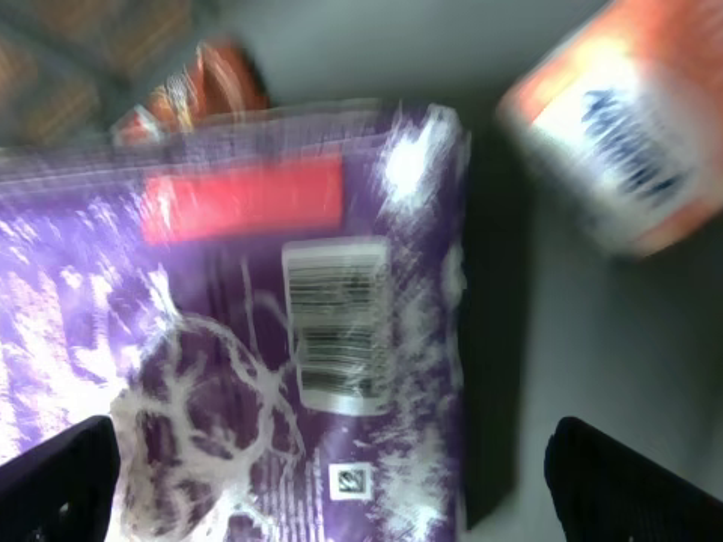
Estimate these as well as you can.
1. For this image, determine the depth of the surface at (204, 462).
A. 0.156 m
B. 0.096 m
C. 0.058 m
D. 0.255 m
B
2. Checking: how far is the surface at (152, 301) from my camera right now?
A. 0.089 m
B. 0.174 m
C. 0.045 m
A
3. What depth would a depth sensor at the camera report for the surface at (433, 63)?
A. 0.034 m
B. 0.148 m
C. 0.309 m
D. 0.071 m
B
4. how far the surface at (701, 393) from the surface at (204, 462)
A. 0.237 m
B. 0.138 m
B
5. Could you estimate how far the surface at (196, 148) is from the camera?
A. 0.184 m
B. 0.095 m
B
